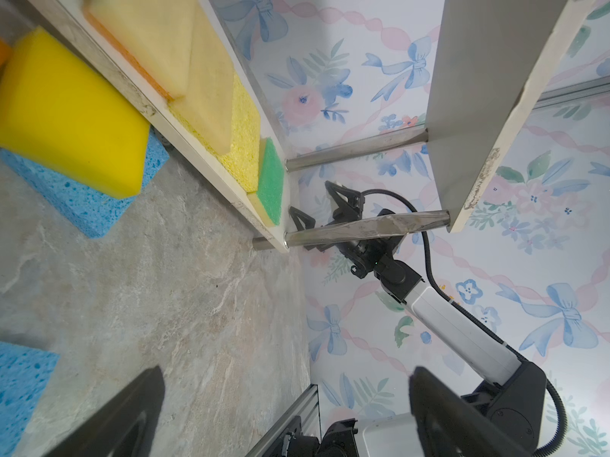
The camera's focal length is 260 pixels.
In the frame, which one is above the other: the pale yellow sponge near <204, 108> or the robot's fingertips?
the pale yellow sponge near <204, 108>

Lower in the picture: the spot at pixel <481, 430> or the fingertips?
the spot at pixel <481, 430>

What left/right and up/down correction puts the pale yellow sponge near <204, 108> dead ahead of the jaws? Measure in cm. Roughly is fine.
7 left and 8 up

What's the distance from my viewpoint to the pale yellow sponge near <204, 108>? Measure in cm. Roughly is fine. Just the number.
23

